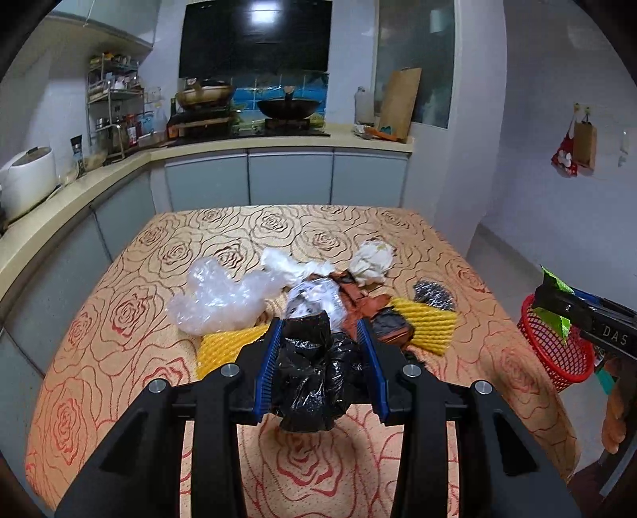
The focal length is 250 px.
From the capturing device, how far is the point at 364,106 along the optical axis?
1.276 metres

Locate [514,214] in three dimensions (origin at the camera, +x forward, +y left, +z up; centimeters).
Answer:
(167.6, -179.4, 46.3)

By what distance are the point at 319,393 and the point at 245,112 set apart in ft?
5.084

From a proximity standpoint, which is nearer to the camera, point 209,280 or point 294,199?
point 209,280

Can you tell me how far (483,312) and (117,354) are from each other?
48.3 cm

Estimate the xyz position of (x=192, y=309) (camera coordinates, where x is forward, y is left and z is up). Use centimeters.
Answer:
(21.0, 12.0, -4.3)

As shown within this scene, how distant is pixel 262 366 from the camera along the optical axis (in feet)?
0.265

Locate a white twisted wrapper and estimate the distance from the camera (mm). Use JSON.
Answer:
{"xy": [291, 265], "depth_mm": 306}

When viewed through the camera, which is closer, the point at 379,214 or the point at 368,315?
the point at 368,315

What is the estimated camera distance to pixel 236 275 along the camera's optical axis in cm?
33.5

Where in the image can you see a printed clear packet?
(315, 299)

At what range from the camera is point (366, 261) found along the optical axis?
0.319 m

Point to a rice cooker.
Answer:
(26, 179)

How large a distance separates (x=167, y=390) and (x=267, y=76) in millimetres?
1578

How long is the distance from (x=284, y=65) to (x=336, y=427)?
1541 mm

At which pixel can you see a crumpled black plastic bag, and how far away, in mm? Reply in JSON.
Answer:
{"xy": [315, 379], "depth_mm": 94}

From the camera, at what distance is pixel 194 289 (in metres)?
0.219

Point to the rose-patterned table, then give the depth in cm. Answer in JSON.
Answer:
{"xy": [120, 359], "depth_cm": 19.6}

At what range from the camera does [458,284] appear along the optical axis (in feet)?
1.130

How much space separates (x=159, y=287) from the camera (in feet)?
0.991

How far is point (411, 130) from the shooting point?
0.991m

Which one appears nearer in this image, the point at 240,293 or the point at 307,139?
the point at 240,293
